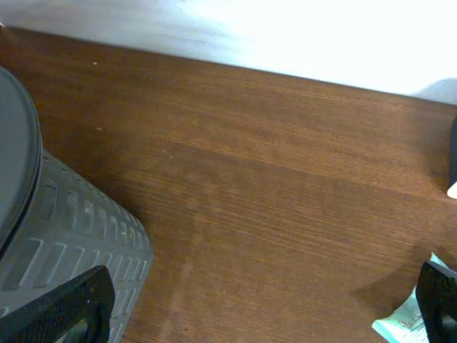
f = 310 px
> What's the lateral misalignment of the grey basket located at <49, 225> relative to the jaws? Reply in plain English.
Should be 13.3 cm to the left.
> I need the approach-axis distance from the fingertips to the grey basket located at <49, 225>. Reply in plain English.
Roughly 8.4 cm.
